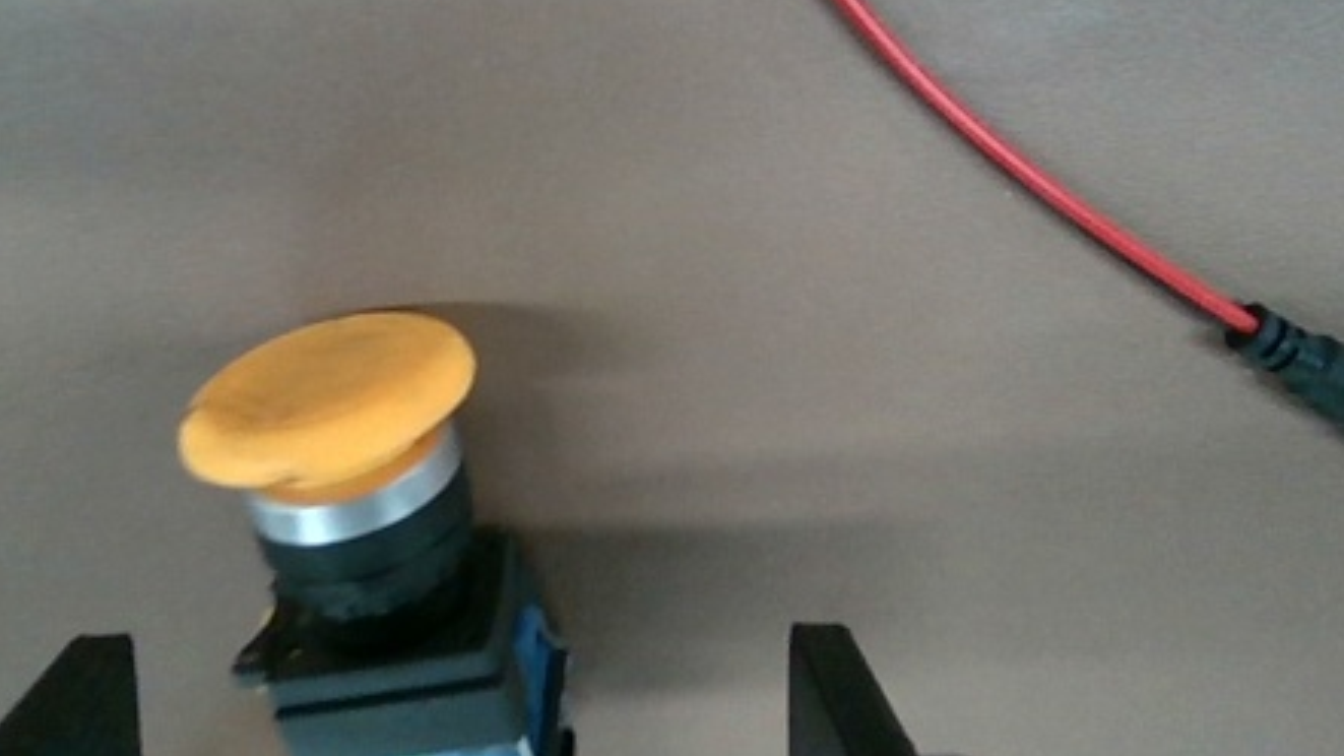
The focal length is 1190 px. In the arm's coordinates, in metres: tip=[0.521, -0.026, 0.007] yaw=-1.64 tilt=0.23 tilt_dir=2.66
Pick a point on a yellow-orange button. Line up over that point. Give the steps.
Yellow-orange button: at (370, 538)
Where the gripper would land: (469, 660)
Gap right in the image ≈ -0.010 m
Gap up in the image ≈ 0.027 m
Image right, in the arm's axes = (cos(yaw), sin(yaw)) = (cos(-1.64), sin(-1.64)) = (-0.069, -0.998)
Image up, in the arm's axes = (-sin(yaw), cos(yaw)) = (0.998, -0.069)
Move = gap right × image right + gap up × image up = -0.010 × (-0.069, -0.998) + 0.027 × (0.998, -0.069) = (0.028, 0.008) m
New position = tip + move = (0.521, -0.026) + (0.028, 0.008) = (0.549, -0.018) m
Length of the move = √(0.028² + 0.008²) = 0.029 m
Already lined up (within 0.02 m)? 0.029 ≥ 0.02, so no
